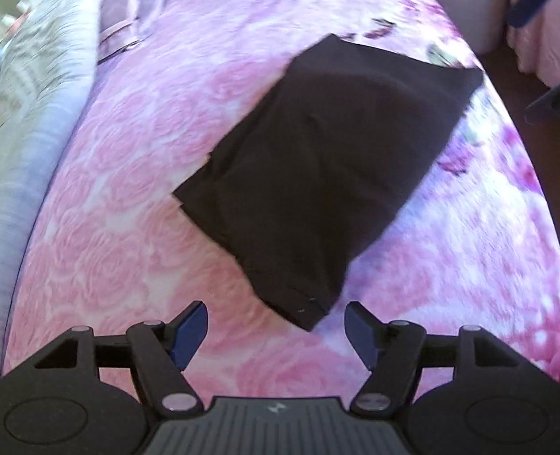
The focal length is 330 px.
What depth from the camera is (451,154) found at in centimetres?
30.7

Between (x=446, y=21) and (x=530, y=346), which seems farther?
(x=446, y=21)

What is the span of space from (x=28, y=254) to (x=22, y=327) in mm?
157

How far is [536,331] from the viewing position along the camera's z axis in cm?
19.9

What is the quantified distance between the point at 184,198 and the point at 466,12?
3.784ft

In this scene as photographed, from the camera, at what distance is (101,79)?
791mm

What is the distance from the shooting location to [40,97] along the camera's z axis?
65.6cm

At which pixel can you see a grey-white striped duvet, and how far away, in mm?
[4,175], 489 mm

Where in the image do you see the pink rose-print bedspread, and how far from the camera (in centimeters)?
[128,192], 47.2 centimeters

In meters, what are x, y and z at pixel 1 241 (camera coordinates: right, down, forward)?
(-0.515, 0.023, 0.449)

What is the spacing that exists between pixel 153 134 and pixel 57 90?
1.339 feet

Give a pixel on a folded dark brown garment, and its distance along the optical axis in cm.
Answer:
(327, 165), 29.1 cm

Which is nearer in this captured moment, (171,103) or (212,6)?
(171,103)

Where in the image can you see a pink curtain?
[549,42]

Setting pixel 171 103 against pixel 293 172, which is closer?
pixel 293 172

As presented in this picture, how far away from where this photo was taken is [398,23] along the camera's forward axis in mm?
429

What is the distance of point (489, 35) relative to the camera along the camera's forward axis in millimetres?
883

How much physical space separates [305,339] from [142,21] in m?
1.00

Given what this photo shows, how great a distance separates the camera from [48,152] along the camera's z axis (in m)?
0.58

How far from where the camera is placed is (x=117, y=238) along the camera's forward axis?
43.0 centimetres

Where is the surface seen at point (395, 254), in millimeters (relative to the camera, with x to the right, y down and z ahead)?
(106, 25, 289)
